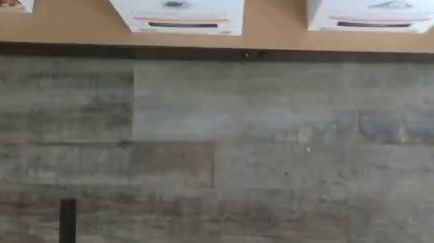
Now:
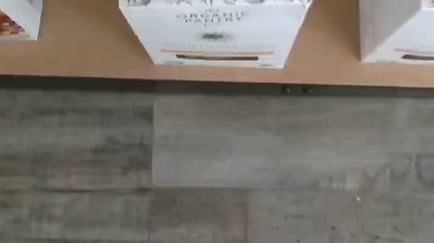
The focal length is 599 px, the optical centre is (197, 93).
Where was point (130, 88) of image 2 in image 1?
[113, 55]
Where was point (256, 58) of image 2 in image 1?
[216, 25]
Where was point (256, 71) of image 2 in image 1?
[219, 38]
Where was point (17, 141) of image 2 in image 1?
[16, 102]
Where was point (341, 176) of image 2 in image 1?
[295, 131]
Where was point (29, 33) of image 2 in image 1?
[25, 5]
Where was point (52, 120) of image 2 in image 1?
[46, 83]
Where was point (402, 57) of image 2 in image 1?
[337, 24]
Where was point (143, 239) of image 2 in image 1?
[124, 184]
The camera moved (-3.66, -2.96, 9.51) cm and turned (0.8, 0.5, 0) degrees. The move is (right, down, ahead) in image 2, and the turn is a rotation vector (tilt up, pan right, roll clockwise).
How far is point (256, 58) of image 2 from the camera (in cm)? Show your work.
Same point in image 1: (216, 25)
Lens distortion: small
With the camera's turn undone = (216, 25) rotated by (-0.8, -0.5, 0) degrees = (211, 33)
Parallax in x = 211 − 256 = -45 px
Pixels from centre = 211 − 197 = 14 px
Depth = (focal length × move right − pixels from centre × move ahead) / parallax = (599 × (-3.66) − 14 × 9.51) / (-45) = (-2192.34 − 133.14) / (-45) = -2325.48 / (-45) = 51.7 cm
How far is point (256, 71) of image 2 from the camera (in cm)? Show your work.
Same point in image 1: (219, 38)
Lens distortion: small
With the camera's turn undone = (219, 38) rotated by (-0.8, -0.5, 0) degrees = (214, 46)
Parallax in x = 214 − 256 = -42 px
Pixels from centre = 214 − 197 = 17 px
Depth = (focal length × move right − pixels from centre × move ahead) / parallax = (599 × (-3.66) − 17 × 9.51) / (-42) = (-2192.34 − 161.67) / (-42) = -2354.01 / (-42) = 56.0 cm
